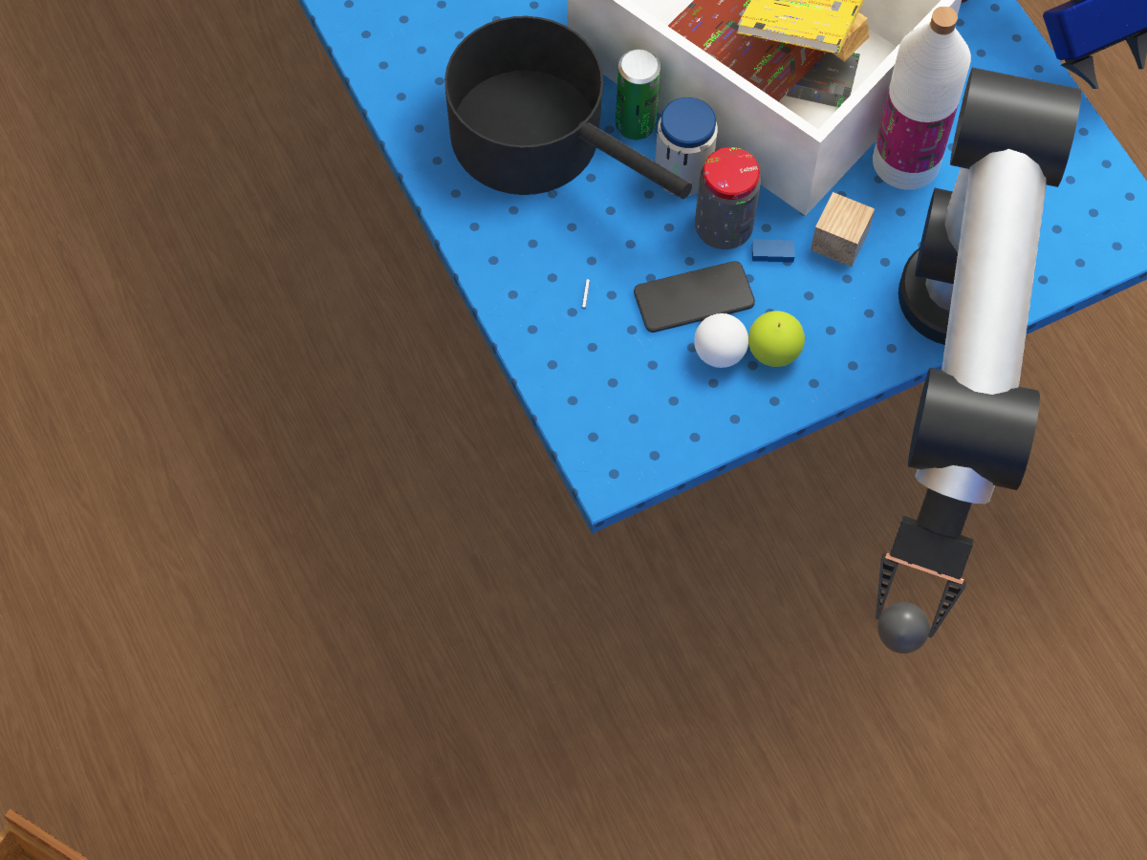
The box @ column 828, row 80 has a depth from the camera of 2.97 m.
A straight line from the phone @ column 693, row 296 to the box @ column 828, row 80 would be 0.36 m long.
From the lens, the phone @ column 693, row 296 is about 2.86 m away.
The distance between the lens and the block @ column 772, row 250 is 2.88 m.
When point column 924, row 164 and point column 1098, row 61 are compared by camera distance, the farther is point column 1098, row 61.
